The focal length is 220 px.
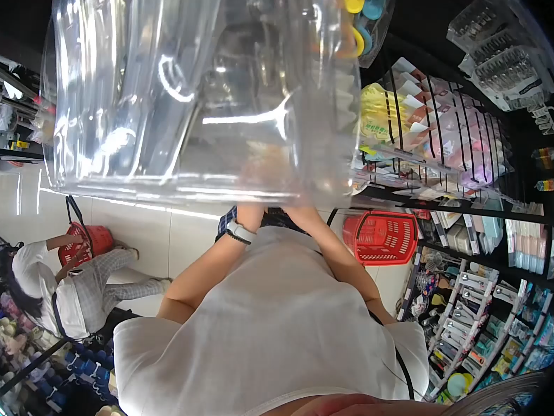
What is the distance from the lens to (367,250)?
1378mm

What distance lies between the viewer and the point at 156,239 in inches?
56.94

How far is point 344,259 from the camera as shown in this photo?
417mm

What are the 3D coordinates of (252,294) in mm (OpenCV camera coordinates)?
(-29, 110, 261)

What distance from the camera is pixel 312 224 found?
422mm

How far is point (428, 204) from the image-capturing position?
1193mm

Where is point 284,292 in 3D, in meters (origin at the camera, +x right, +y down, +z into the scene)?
(0.011, 0.110, 0.269)

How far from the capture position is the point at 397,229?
1.44m

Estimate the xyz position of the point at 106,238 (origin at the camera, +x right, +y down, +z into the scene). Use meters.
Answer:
(-1.242, 0.231, 1.221)

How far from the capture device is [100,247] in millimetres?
1111

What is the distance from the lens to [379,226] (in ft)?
5.10

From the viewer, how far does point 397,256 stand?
1322mm
